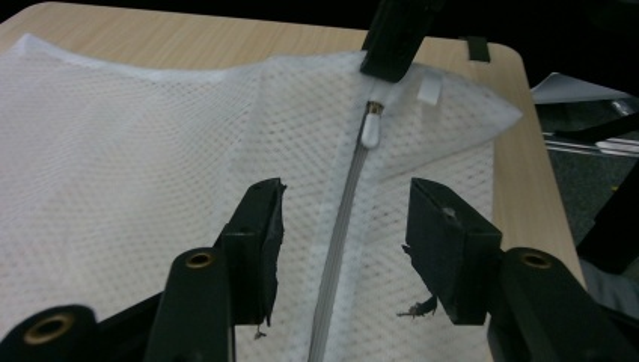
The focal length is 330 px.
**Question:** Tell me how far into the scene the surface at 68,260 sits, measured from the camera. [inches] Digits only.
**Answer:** 8.2

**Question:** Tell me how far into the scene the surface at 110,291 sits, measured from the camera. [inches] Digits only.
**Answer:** 7.7

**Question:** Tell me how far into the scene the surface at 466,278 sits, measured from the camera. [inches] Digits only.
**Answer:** 2.9

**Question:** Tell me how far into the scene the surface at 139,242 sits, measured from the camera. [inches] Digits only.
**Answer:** 8.4

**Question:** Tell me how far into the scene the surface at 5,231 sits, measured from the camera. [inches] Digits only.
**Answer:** 8.6

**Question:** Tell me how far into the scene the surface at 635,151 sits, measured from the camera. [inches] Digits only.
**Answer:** 45.8

